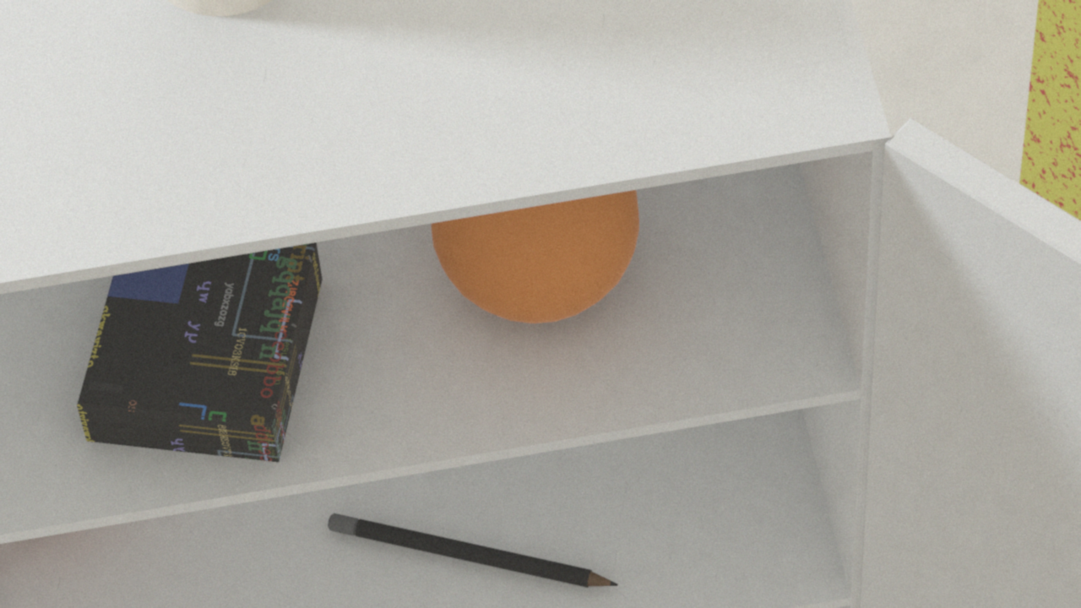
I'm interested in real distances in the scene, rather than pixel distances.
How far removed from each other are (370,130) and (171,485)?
17.3 cm

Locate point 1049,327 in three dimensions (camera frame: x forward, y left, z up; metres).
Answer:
(1.171, -0.167, -0.008)

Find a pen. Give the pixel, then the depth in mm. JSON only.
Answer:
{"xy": [466, 551], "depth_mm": 1414}

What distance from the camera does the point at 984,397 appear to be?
1.230 m

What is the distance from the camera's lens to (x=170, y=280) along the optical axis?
1.295m

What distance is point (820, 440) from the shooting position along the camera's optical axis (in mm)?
1415

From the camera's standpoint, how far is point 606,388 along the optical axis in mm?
1289

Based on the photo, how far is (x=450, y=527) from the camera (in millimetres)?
1429

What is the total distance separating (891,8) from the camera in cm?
288.7

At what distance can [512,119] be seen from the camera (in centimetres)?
117.7

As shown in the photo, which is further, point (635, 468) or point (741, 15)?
point (635, 468)

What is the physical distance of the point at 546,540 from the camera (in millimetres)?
1423

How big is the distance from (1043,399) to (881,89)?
1.651 metres

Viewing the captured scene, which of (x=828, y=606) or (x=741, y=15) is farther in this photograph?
(x=828, y=606)

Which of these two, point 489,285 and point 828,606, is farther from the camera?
point 828,606

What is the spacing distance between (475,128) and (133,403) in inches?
6.99

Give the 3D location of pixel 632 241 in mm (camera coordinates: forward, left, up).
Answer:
(1280, -33, 22)

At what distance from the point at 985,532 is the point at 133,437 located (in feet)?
1.012
